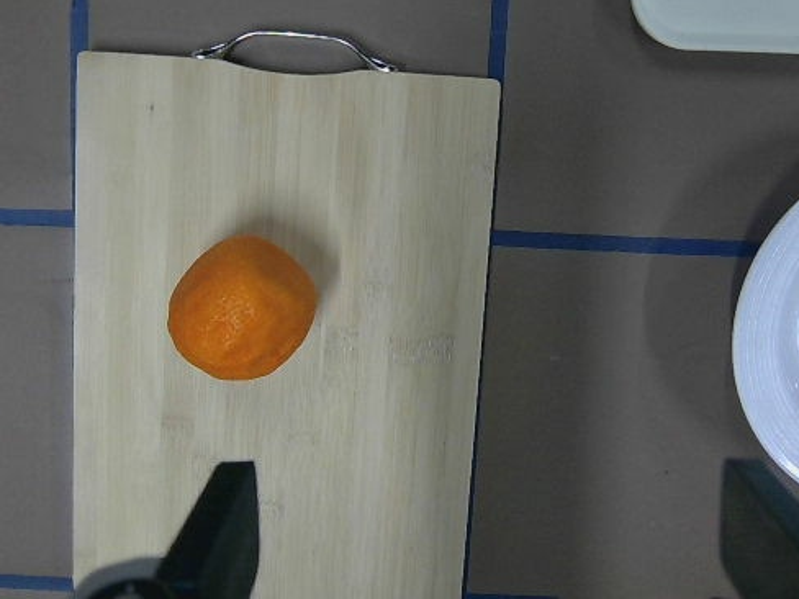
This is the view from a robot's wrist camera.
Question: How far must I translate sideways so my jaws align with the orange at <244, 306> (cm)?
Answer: 10.5 cm to the left, roughly.

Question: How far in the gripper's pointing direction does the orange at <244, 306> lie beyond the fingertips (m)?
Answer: Around 0.225 m forward.

